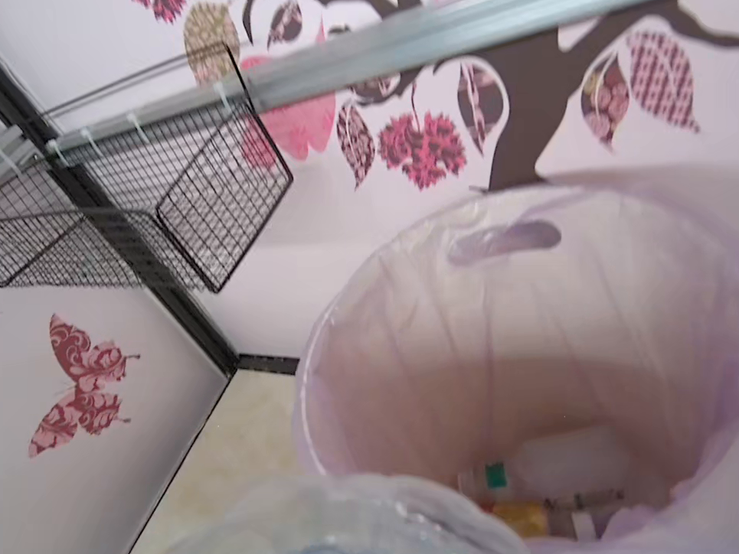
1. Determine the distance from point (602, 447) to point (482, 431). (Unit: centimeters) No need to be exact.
Point (482, 431) lies at a distance from point (602, 447) of about 11 centimeters.
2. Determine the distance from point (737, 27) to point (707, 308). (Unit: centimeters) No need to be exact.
Point (707, 308) lies at a distance from point (737, 27) of about 17 centimeters.
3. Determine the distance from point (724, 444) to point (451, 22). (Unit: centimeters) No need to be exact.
Point (451, 22) lies at a distance from point (724, 444) of about 29 centimeters.
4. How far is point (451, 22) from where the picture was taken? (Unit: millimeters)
In this image, the depth of point (451, 22) is roughly 368 millimeters.
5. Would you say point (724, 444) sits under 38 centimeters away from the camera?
Yes
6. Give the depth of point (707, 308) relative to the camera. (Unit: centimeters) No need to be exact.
The distance from the camera to point (707, 308) is 31 centimeters.
